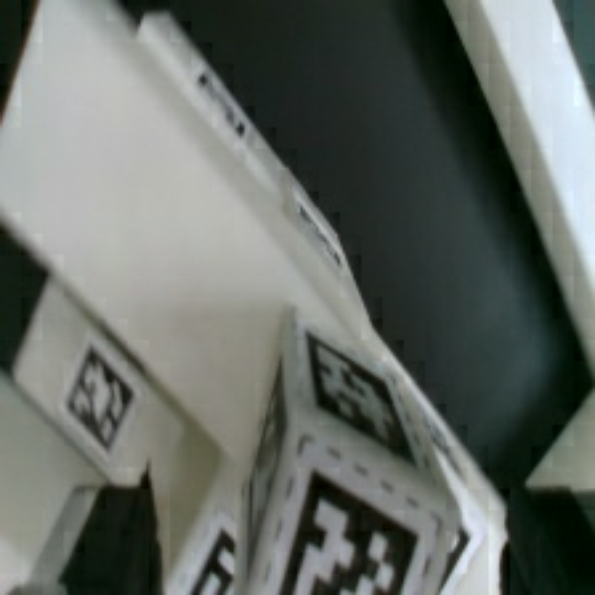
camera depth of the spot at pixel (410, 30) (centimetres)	18.1
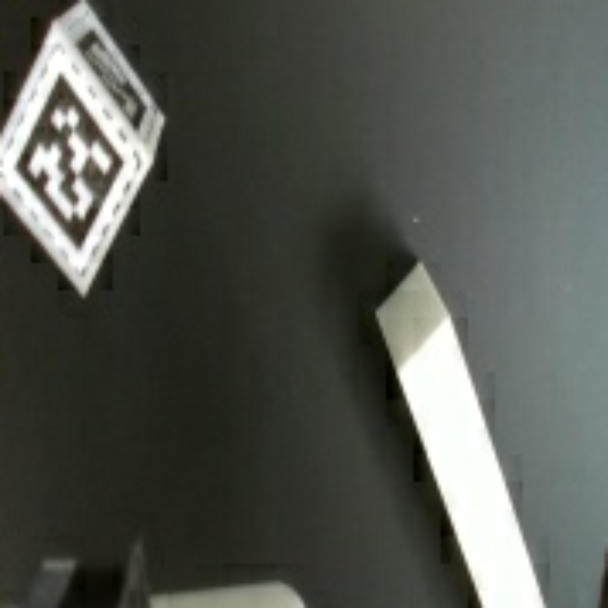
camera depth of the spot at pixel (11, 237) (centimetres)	18.2
